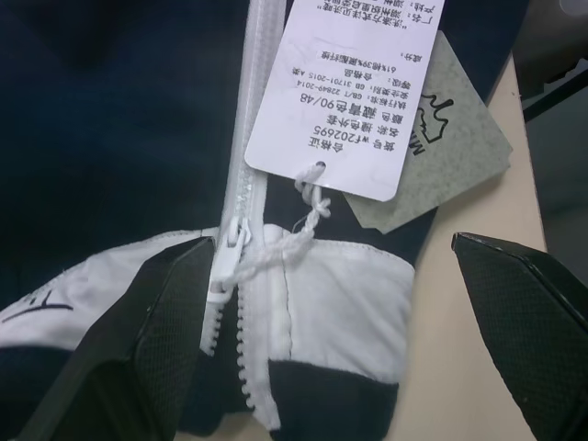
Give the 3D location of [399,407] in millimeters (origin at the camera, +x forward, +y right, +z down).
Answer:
(133, 39, 69)

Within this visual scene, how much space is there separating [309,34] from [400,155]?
0.195 ft

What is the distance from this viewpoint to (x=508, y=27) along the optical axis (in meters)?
0.168

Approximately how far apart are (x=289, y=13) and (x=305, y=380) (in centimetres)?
13.7

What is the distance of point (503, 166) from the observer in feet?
0.487

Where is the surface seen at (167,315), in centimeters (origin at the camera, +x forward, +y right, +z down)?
(6.7, -2.3, 1.7)

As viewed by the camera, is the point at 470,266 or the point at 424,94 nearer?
the point at 470,266

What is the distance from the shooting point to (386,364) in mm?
121

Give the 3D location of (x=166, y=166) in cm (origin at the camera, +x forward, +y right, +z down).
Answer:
(13.3, -4.7, -2.0)

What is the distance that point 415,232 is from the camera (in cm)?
14.2

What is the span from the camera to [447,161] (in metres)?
0.143

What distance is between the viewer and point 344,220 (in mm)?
137

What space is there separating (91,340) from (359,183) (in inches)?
3.92

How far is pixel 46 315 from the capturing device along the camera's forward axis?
0.111 m

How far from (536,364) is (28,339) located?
0.132m

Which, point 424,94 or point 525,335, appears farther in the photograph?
point 424,94

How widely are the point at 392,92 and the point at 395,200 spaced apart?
41mm

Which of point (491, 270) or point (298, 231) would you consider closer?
point (491, 270)

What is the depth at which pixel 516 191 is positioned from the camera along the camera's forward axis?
0.154 metres

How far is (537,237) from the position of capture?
0.486 ft

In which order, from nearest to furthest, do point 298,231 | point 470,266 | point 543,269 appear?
1. point 543,269
2. point 470,266
3. point 298,231

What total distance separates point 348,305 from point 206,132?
0.083 metres

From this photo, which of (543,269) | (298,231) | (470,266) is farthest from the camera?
(298,231)
